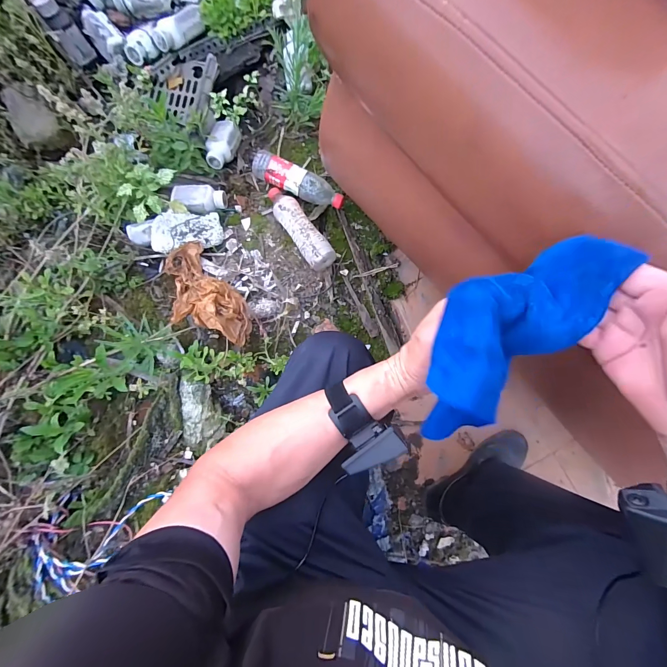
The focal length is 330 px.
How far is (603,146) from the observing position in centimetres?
26.0

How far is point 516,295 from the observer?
0.880 ft

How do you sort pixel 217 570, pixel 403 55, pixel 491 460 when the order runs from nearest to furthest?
pixel 217 570 < pixel 403 55 < pixel 491 460

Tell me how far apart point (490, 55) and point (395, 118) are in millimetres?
135

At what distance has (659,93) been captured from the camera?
24.7 cm

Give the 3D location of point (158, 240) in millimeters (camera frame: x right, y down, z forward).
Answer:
(-390, -208, 725)

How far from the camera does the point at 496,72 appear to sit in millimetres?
274

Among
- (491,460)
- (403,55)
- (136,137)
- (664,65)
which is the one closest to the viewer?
(664,65)

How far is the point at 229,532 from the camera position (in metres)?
0.262

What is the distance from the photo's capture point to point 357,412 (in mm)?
324

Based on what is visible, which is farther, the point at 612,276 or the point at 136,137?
the point at 136,137

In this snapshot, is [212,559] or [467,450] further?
[467,450]

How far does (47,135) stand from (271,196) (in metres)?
0.514

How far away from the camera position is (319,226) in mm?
820

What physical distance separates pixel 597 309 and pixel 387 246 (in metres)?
0.602

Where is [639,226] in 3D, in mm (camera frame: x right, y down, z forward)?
(251, -88, 267)

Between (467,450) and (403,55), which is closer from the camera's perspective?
(403,55)

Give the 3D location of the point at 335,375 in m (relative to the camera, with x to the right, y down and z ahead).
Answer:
(0.003, 0.055, 0.425)

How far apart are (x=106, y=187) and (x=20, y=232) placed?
241 millimetres

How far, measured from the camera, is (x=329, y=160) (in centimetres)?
61.6

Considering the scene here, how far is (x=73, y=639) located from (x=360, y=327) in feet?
2.272

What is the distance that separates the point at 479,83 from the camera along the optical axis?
0.284 metres

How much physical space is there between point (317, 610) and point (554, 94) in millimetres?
446
